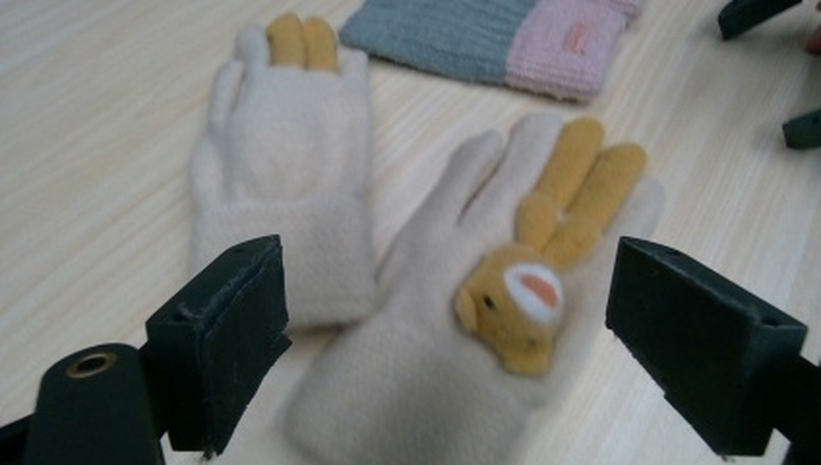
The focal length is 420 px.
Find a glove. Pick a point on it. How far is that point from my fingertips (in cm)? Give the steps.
Where the fingertips would meet: at (446, 260), depth: about 11.4 cm
Glove: at (281, 159), depth: about 17.9 cm
Forward = object depth - fingertip depth = 17.9 - 11.4 = 6.5 cm
Right of the fingertips: about -6.5 cm
Down from the fingertips: about -3.9 cm
Distance = sqrt(forward^2 + right^2 + down^2) = sqrt(6.5^2 + (-6.5)^2 + (-3.9)^2) = 10.0 cm
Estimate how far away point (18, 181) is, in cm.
20.8
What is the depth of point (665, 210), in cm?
20.5
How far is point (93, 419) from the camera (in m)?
0.050
